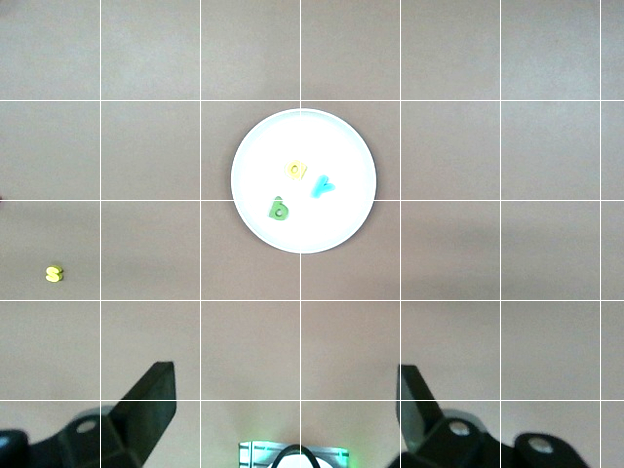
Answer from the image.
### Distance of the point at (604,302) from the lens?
579 millimeters

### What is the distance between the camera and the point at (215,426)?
669 millimeters

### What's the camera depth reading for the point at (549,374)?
617 millimeters

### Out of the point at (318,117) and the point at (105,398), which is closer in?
the point at (318,117)

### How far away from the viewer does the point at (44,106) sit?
523 millimeters

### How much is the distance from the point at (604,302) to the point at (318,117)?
521 millimeters

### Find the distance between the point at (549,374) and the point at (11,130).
908 millimeters

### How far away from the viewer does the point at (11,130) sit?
532 millimeters

